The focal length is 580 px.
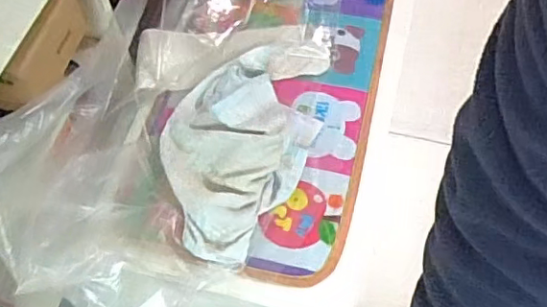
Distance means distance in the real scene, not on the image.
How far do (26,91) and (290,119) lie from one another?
1.456 feet

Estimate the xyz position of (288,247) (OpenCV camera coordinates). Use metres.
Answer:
(0.024, 0.155, 0.950)

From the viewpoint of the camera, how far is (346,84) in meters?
1.10

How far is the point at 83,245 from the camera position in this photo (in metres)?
0.94

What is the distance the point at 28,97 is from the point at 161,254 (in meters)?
0.32

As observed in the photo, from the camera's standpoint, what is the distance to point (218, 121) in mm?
1003

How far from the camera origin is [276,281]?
36.54 inches

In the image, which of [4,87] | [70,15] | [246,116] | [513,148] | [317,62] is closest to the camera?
[513,148]

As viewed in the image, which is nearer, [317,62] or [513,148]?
[513,148]

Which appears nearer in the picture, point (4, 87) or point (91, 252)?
point (4, 87)

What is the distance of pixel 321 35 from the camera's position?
1141 millimetres

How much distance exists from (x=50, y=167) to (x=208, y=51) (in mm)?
350

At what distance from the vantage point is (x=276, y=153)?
3.239 ft

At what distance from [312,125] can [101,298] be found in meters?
0.46

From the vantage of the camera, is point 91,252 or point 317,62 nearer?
point 91,252

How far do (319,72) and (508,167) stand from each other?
0.87 meters

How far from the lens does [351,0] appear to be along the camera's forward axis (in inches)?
46.95

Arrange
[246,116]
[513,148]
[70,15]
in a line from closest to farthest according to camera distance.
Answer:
[513,148], [70,15], [246,116]

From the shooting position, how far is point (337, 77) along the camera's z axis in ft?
3.64

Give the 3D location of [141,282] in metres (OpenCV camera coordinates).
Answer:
(-0.215, 0.210, 0.941)

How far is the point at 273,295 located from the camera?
0.92 metres

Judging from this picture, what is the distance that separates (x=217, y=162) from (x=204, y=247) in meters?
0.15

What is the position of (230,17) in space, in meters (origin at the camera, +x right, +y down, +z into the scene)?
(-0.078, -0.246, 1.049)
